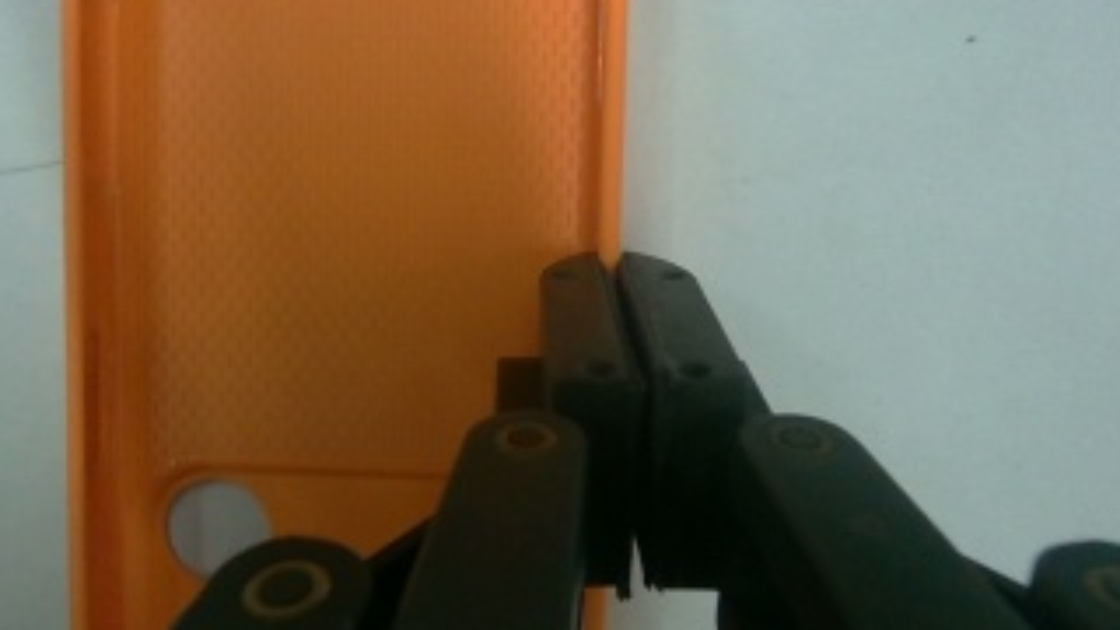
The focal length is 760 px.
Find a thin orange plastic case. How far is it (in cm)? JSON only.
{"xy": [344, 26], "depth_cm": 9.6}
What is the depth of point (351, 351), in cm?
10.1
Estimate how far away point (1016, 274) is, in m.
0.115
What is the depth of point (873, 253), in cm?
11.5
